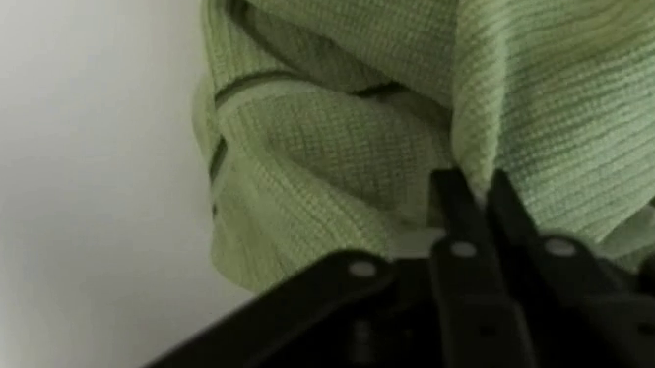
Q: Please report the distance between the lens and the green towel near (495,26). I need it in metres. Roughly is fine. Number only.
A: 0.16
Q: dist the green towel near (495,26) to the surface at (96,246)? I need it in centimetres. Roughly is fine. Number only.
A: 20
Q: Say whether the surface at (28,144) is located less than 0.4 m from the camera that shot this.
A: yes
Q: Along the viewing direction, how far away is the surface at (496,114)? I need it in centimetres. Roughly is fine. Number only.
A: 16
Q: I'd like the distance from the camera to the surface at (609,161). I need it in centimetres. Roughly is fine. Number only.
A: 17
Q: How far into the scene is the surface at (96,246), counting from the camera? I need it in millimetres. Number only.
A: 303
